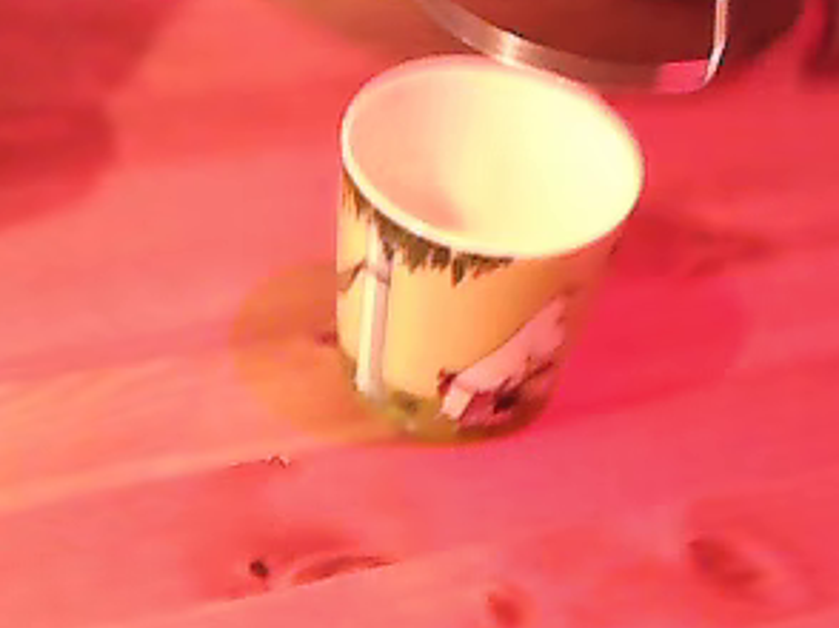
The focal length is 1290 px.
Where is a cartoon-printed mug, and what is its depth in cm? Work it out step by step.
Location: (489, 175)
Endpoints: (484, 431), (494, 63)
Apparent size = sqrt((494 - 484)^2 + (431 - 63)^2) = 368 px
Real size ≈ 10.6 cm
Depth = focal length * real size / apparent size = 1290 * 10.6 / 368 = 37.2 cm
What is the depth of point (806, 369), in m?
0.43
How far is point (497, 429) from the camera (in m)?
0.39
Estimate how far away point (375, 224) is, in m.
0.34
